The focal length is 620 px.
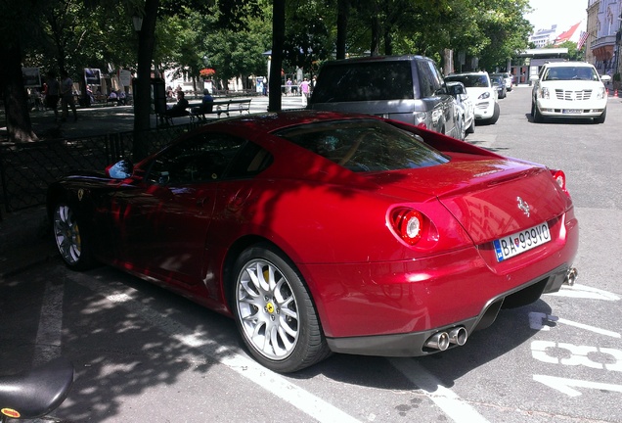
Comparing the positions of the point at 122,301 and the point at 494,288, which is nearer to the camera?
the point at 494,288

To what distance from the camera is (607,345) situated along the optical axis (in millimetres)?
4047

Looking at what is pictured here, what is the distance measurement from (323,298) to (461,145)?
90.0 inches

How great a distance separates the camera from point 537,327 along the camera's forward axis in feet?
14.3

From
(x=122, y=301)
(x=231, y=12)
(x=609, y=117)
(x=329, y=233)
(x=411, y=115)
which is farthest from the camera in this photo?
(x=609, y=117)

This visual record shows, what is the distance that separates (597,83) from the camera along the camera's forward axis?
1908 centimetres

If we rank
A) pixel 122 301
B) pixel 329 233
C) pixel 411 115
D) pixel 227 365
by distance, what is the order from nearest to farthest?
pixel 329 233
pixel 227 365
pixel 122 301
pixel 411 115

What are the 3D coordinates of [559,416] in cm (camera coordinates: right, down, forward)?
(129, 106, 320)

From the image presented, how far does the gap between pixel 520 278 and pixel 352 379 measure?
45.2 inches

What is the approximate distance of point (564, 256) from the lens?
3873 mm

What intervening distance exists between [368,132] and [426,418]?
2106 millimetres

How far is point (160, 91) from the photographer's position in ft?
66.4

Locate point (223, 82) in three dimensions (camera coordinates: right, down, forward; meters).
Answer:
(-10.16, -14.92, 71.62)

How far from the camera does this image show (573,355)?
391cm

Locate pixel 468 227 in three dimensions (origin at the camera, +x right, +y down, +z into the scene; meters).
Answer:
(0.84, 0.09, 3.29)

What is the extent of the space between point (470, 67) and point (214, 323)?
6111 cm

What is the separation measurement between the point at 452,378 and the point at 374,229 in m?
1.14

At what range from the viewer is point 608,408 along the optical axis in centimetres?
326

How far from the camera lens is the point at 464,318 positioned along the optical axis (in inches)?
128

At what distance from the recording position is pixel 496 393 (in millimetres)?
3469

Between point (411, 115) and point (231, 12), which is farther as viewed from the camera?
point (231, 12)

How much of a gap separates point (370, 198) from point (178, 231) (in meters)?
1.65

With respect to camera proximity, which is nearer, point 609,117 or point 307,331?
point 307,331
